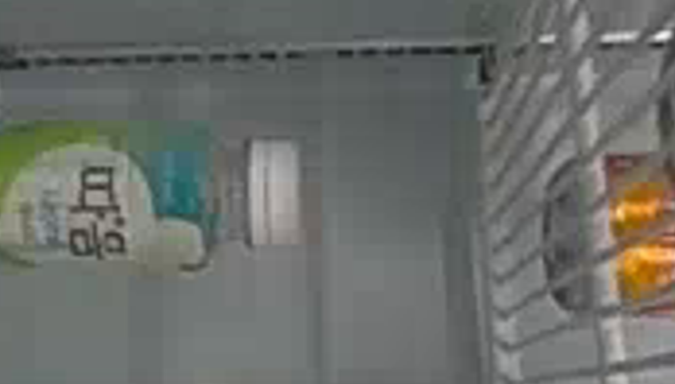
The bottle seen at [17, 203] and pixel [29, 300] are 7.6 in apart.
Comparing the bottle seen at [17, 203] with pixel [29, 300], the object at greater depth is pixel [29, 300].
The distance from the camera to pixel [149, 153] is 11.7 in.
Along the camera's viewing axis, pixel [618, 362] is 10.7 in out.
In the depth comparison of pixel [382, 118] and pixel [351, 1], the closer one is pixel [351, 1].
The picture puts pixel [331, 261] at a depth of 18.6 in.
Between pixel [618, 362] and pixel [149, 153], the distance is 6.7 in.
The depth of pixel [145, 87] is 19.2 in.
